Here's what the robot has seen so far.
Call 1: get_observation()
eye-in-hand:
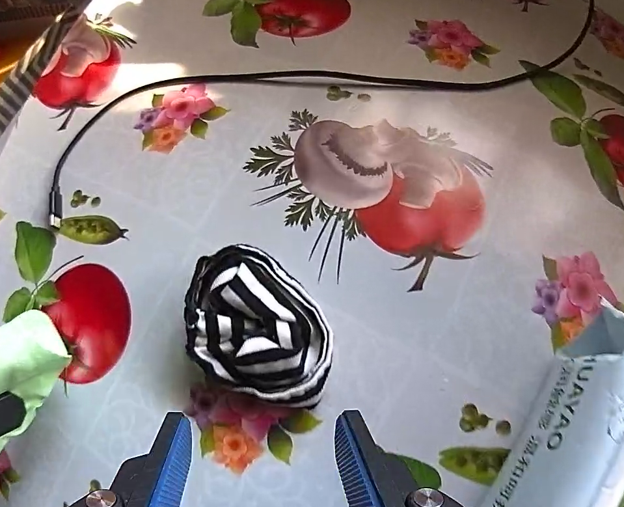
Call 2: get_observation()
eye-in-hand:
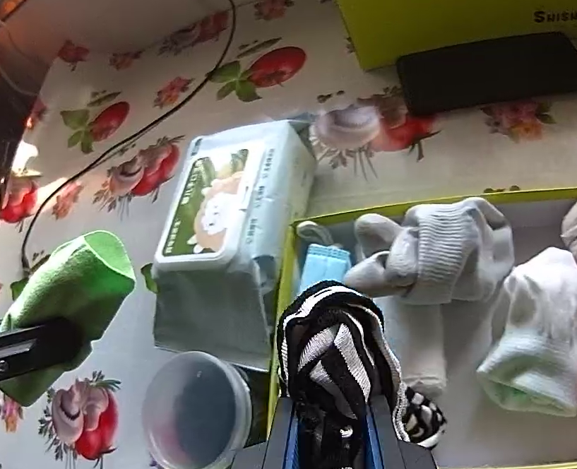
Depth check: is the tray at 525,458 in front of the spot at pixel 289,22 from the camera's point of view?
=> yep
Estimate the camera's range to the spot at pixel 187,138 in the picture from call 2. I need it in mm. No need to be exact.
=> Roughly 442 mm.
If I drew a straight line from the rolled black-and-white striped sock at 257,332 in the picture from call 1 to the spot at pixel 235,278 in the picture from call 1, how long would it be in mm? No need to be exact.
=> Roughly 24 mm in a straight line.
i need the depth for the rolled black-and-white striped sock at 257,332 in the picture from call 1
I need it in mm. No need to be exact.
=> About 155 mm from the camera.
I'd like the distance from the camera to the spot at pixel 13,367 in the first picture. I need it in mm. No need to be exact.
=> Roughly 131 mm from the viewpoint.
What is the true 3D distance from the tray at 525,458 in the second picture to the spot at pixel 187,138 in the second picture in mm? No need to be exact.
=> My estimate is 411 mm.
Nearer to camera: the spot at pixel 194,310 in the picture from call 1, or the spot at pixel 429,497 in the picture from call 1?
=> The spot at pixel 429,497 in the picture from call 1 is the nearer one.
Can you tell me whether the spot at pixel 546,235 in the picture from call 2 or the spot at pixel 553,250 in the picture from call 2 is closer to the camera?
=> the spot at pixel 553,250 in the picture from call 2
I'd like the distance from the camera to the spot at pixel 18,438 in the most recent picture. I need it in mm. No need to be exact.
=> Around 355 mm.
